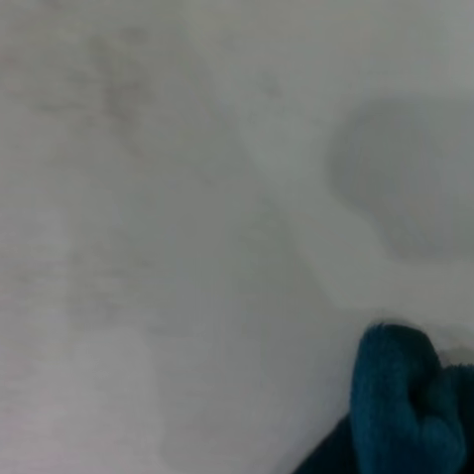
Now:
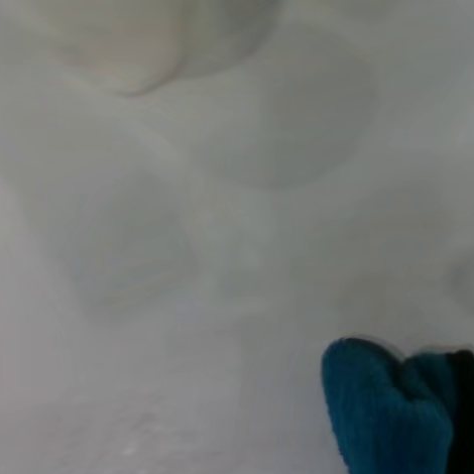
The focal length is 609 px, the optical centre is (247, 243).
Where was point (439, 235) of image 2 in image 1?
out of view
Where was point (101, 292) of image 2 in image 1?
out of view
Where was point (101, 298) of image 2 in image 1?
out of view
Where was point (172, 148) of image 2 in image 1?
out of view
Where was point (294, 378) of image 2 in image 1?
out of view
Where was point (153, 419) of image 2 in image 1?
out of view
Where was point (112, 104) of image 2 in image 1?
out of view
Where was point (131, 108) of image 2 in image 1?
out of view
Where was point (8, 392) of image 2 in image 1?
out of view
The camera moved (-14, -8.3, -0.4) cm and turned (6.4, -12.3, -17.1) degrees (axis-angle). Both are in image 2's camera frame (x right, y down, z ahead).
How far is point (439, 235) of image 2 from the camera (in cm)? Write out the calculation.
Same point in image 1: out of view, so can't triangulate
Depth ≈ 21.9 cm
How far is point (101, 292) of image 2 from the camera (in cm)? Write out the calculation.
Same point in image 1: out of view, so can't triangulate
Depth ≈ 22.1 cm
